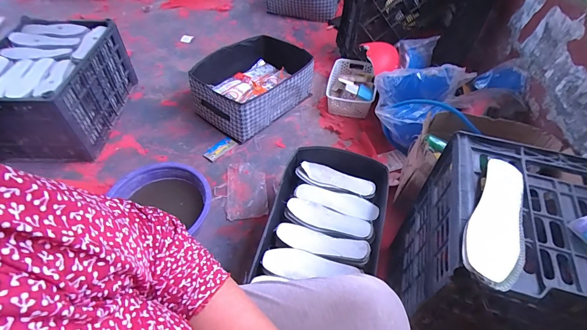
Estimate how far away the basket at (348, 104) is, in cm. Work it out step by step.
Edges: (349, 59), (350, 117)
Physical size ≈ 24.8 cm
Size in pixels = √((350 − 349)² + (117 − 59)²) = 58 px
Focal length ≈ 310 px
Depth = focal length × physical size ÷ size in pixels = 310 × 24.8 ÷ 58 = 132.6 cm
